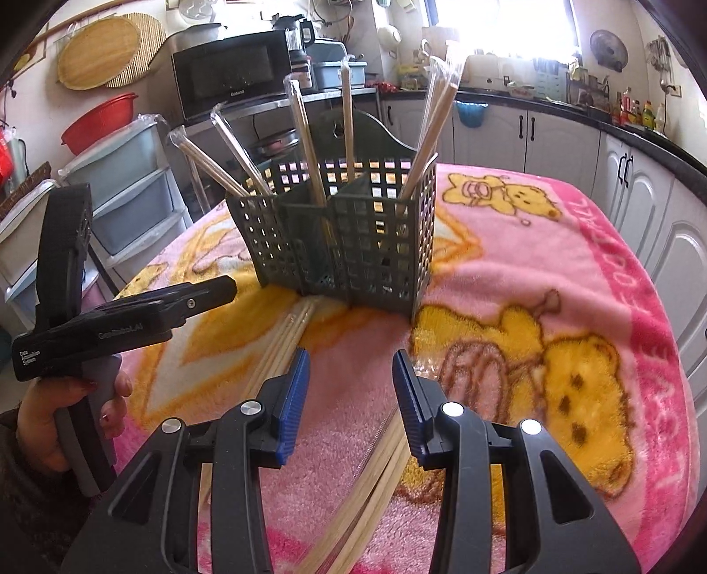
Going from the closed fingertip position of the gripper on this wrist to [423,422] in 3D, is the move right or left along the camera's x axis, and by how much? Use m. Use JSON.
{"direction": "right", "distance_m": 0.021}

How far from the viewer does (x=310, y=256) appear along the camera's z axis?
0.241 metres

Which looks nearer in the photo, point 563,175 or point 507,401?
point 507,401

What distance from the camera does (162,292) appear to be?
0.131m

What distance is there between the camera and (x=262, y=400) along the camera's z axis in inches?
3.36

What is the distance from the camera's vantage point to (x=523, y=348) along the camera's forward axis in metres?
0.182

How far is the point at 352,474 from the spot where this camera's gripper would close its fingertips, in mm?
75

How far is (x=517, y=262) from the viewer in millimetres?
255

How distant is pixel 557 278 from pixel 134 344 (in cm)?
35.1

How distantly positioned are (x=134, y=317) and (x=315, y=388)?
13.2cm

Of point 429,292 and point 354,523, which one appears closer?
point 354,523

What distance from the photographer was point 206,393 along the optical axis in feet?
0.634

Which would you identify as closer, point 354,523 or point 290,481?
point 354,523

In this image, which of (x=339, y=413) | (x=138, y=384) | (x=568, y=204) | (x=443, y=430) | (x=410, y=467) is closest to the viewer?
(x=443, y=430)

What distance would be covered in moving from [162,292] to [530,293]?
0.289 metres

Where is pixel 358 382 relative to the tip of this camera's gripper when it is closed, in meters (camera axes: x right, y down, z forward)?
(0.004, 0.030, 0.059)

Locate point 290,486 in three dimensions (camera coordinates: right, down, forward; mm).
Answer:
(-37, 121, 133)

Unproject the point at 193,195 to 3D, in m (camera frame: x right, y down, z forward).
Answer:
(-0.624, -0.376, 0.898)

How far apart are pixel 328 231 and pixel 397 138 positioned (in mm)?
1542

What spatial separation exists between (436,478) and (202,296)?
17.8 centimetres

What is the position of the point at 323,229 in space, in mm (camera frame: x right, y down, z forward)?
(-21, -47, 204)

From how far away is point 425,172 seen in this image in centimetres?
16.5

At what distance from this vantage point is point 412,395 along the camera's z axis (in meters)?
0.087

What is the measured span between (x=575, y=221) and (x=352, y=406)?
0.416 meters

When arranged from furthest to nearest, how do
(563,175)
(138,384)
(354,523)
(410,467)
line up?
(563,175) → (138,384) → (410,467) → (354,523)

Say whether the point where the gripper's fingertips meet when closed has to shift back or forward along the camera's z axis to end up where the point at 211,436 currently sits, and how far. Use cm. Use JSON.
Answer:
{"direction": "back", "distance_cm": 6.2}

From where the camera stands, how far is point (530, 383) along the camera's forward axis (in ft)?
0.521
